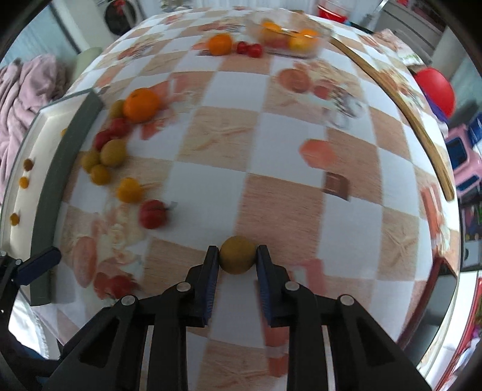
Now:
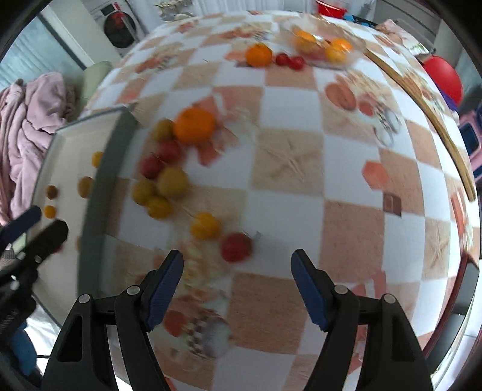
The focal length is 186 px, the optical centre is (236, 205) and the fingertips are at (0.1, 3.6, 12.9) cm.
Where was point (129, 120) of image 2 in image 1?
[95, 101]
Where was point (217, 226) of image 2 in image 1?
[138, 192]
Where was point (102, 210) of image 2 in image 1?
[61, 179]
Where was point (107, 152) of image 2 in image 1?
[70, 129]
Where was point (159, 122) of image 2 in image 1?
[115, 102]
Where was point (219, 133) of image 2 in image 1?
[163, 112]
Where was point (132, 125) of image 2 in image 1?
[98, 106]
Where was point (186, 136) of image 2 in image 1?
[131, 113]
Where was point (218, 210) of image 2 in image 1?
[146, 179]
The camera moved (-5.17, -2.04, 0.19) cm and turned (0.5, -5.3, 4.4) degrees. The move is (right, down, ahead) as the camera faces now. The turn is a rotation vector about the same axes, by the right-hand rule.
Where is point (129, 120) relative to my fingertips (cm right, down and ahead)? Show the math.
Match in image 1: (95, 101)
Lens distortion: too large to triangulate
Estimated depth ≈ 18.2 cm
Right of the camera ≈ -13.0 cm
Down from the camera ≈ -10.4 cm
From the fingertips = (right, down, depth) - fingertips = (-13.0, -10.4, 18.2) - (0.1, 3.6, 12.9) = (-13.1, -14.0, 5.3) cm
Would closing now pinch that exact spot? no
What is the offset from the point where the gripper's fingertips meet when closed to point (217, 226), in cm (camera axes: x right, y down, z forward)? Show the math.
Match in image 1: (138, 192)
Lens distortion: too large to triangulate
Estimated depth ≈ 13.9 cm
Right of the camera = (x - centre x) * depth / focal length = (217 - 236) * 13.9 / 186 = -1.4 cm
Down from the camera = (y - centre y) * depth / focal length = (226 - 205) * 13.9 / 186 = 1.6 cm
From the fingertips = (right, down, depth) - fingertips = (-1.4, 1.6, 13.9) - (0.1, 3.6, 12.9) = (-1.5, -2.0, 1.0) cm
Would closing now pinch that exact spot? maybe
